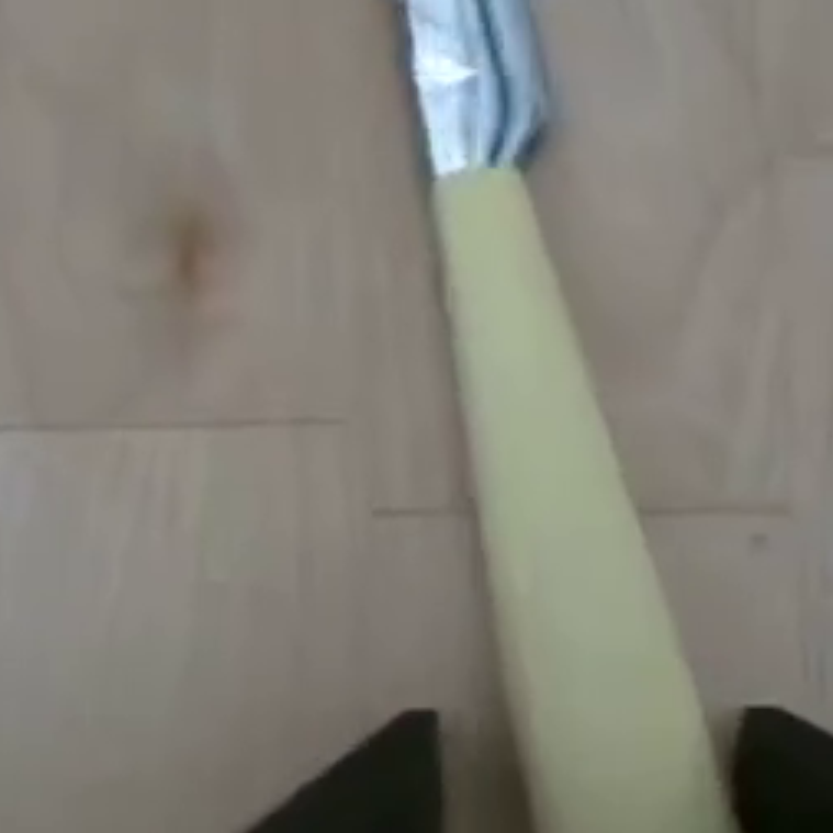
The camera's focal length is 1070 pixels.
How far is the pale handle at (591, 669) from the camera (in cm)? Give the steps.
Real span ≈ 1.5 cm
Edges: (509, 689), (679, 650)
Apparent span = √((679 − 509)² + (689 − 650)²) = 174 px
Distance from the camera = focal length × real span ÷ apparent span = 1070 × 1.5 ÷ 174 = 9.2 cm
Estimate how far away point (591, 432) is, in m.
0.093
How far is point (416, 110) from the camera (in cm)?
9.8
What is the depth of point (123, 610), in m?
0.088
